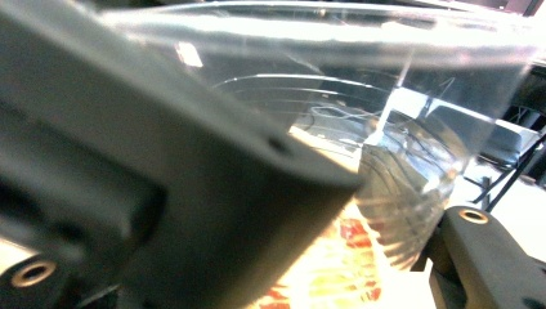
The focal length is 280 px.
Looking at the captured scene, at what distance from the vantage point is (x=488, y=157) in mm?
1102

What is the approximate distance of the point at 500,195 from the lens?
115.7 cm

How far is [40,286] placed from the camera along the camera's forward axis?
0.200 feet

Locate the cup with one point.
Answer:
(322, 97)

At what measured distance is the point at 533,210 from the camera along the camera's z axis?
1.539 m

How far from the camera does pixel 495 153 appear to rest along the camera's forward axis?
1.100 m
